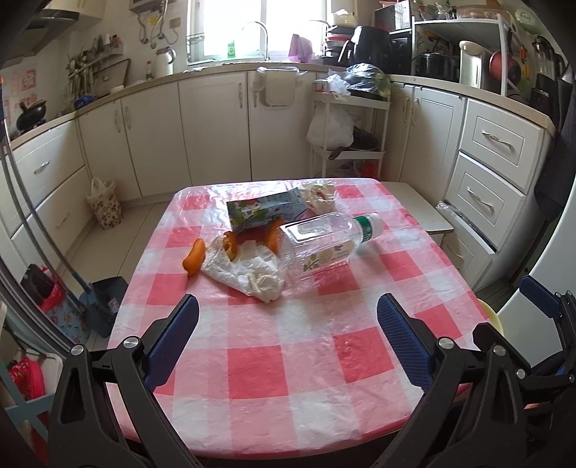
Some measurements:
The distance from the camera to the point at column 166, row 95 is 87.9 cm.
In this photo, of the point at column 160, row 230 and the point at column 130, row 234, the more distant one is the point at column 130, row 234.
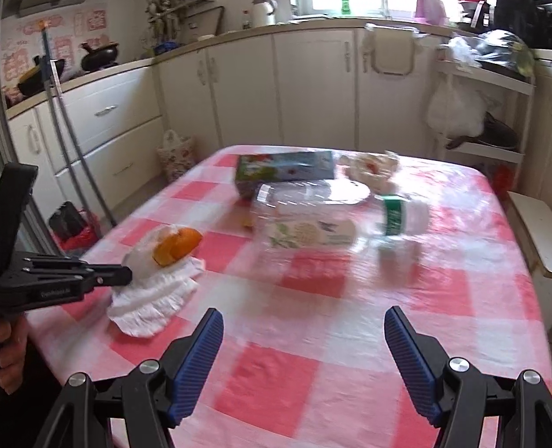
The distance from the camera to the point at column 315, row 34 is 95.1 cm.
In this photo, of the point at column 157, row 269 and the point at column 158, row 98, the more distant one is the point at column 158, row 98.
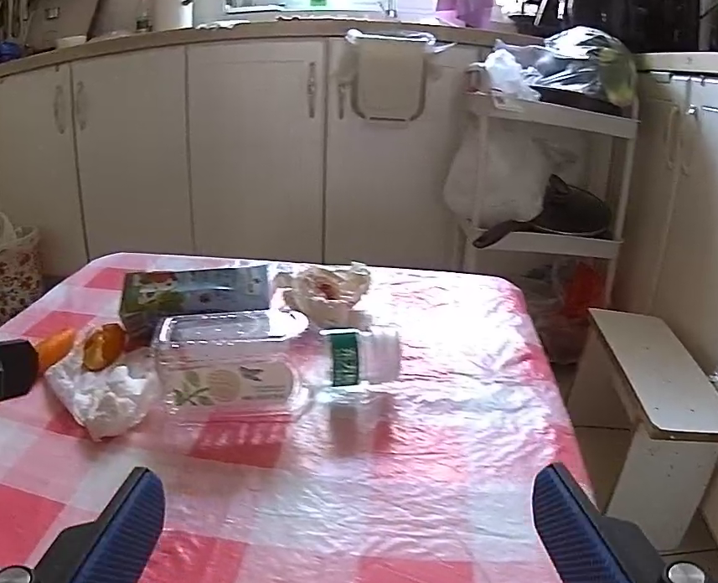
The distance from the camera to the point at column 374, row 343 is 33.3 cm.
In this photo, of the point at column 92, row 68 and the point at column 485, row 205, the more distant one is the point at column 92, row 68.
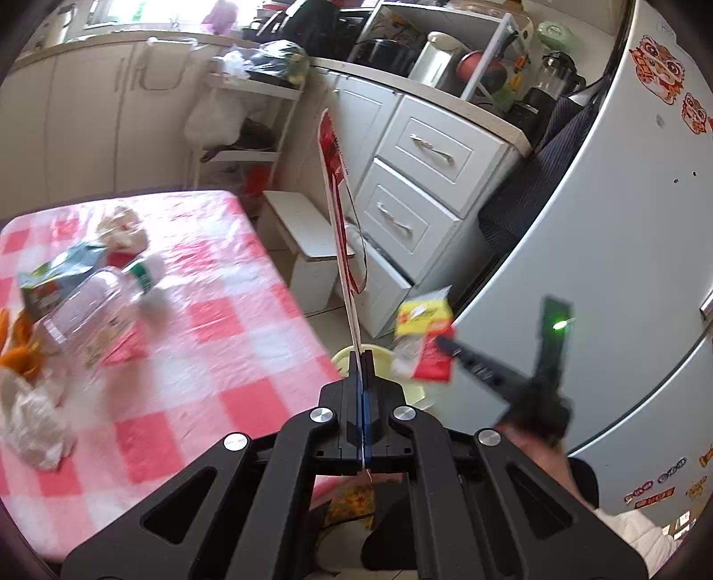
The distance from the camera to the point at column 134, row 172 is 79.6 cm.
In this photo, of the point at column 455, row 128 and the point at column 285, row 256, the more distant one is the point at column 285, row 256.
